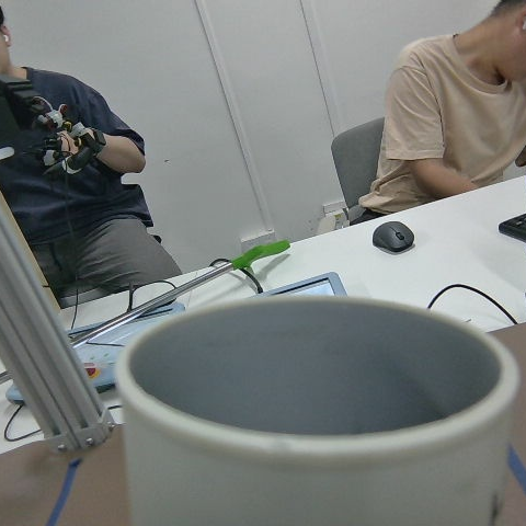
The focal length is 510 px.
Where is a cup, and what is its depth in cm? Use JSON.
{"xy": [277, 411], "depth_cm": 15.2}
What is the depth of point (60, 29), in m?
2.102
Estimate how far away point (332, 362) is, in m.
0.156
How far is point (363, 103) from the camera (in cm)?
229.4
